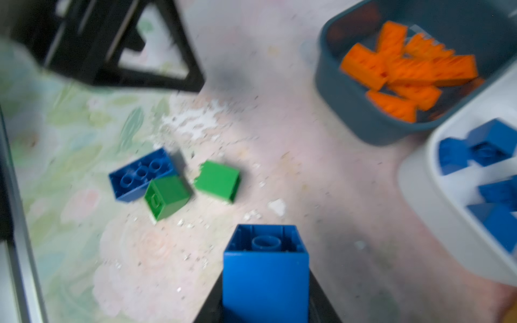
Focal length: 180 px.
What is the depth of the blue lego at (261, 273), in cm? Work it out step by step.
Physical size ≈ 3.0 cm
Edge pixels: (222, 273), (309, 273)
Size in pixels = 309 - 222 = 87 px
Distance = focal length × physical size / size in pixels = 180 × 3.0 / 87 = 6.2 cm
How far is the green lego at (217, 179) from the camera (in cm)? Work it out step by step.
Physical size ≈ 3.2 cm
Edge pixels: (212, 195), (223, 165)
Size in pixels = √((223 - 212)² + (195 - 165)²) = 32 px
Distance = focal length × physical size / size in pixels = 180 × 3.2 / 32 = 18.0 cm
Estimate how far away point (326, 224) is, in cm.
21.1
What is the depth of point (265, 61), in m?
0.286
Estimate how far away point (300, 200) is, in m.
0.219
